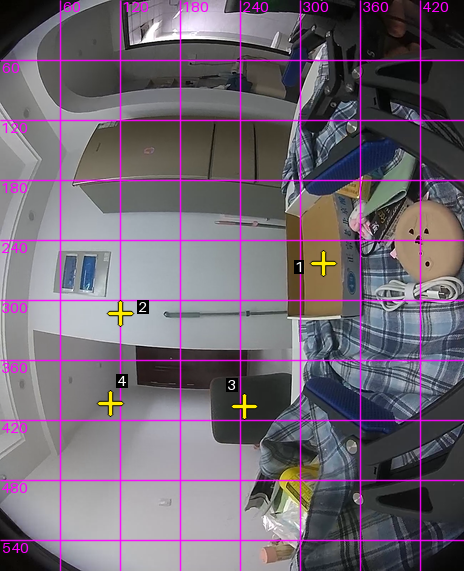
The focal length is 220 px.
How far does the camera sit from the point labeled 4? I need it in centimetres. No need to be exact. About 259 cm.
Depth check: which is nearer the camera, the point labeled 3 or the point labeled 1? The point labeled 1 is closest.
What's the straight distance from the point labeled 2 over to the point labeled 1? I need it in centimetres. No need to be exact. 141 cm
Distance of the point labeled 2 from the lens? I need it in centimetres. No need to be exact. Roughly 136 cm from the viewpoint.
